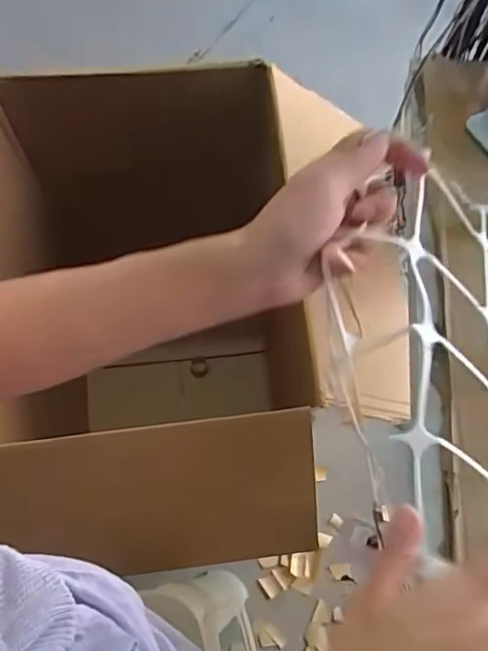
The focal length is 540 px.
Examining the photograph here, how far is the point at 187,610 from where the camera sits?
0.508 m

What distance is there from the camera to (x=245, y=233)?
37.2 centimetres

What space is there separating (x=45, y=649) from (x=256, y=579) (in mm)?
665

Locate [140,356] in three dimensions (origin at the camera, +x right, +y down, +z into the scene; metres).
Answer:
(-0.214, 0.075, 1.137)

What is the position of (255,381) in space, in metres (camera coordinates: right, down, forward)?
(0.023, 0.129, 1.151)

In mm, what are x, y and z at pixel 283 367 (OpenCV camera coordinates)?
(83, 98, 1142)

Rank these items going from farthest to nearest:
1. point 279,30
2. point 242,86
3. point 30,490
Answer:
point 279,30 > point 242,86 > point 30,490

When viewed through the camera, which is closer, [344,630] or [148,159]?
[344,630]

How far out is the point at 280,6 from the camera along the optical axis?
1689mm

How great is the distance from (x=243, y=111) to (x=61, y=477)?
57.0cm

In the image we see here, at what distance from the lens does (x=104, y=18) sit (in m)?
1.806

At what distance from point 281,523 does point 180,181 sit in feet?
1.876

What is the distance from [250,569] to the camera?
92.9cm

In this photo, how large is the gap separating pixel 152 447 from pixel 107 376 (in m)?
0.584

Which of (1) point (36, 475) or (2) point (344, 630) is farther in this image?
(1) point (36, 475)

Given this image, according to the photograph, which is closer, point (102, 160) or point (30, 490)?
point (30, 490)

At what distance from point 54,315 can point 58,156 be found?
56.2cm

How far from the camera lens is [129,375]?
1.138 metres

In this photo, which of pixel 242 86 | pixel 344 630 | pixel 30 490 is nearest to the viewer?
pixel 344 630

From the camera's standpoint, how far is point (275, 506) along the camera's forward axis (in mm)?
587

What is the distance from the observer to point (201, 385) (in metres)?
1.149

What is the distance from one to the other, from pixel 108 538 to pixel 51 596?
21.4 cm

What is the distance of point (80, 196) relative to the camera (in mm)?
928
